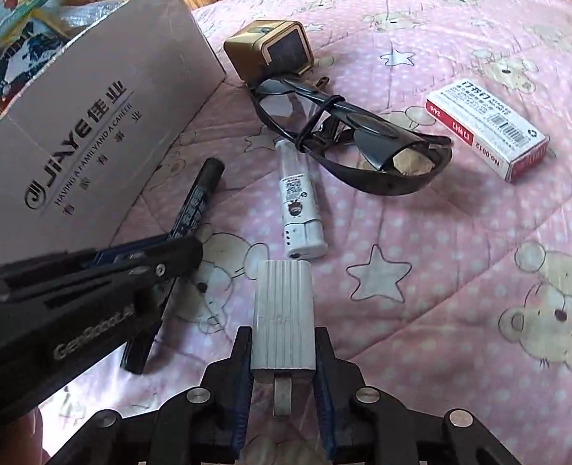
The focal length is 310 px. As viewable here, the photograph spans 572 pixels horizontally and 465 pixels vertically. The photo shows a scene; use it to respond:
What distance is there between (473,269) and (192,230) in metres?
0.151

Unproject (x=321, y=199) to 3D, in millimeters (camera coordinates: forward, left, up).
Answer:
(167, -19, 18)

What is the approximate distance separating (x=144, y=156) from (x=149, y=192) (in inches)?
1.12

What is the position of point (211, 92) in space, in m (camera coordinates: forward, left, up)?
(0.266, 0.070, 0.133)

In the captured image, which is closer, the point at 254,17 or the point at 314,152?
the point at 314,152

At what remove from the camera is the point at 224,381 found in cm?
8.2

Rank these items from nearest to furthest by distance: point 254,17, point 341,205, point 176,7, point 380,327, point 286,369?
point 286,369 < point 380,327 < point 341,205 < point 176,7 < point 254,17

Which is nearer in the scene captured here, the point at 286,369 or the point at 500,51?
the point at 286,369

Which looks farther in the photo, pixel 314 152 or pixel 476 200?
pixel 314 152

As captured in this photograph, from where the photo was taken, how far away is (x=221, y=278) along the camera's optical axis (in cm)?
16.1

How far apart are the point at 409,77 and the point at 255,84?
113mm

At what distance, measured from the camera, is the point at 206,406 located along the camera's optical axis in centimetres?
6.9

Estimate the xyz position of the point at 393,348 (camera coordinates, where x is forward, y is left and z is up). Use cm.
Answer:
(11.5, -4.5, -4.7)

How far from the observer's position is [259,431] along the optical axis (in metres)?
0.113

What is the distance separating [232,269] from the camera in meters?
0.161

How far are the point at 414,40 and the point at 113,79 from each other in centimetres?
24.8

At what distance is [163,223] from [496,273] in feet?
0.647

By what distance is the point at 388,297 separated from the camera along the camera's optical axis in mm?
128

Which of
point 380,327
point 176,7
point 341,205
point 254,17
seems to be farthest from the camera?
point 254,17

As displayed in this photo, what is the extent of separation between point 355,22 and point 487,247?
0.903 feet

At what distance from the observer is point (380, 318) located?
4.88 inches

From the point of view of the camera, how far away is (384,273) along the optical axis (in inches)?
5.27

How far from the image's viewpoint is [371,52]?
22.7 cm
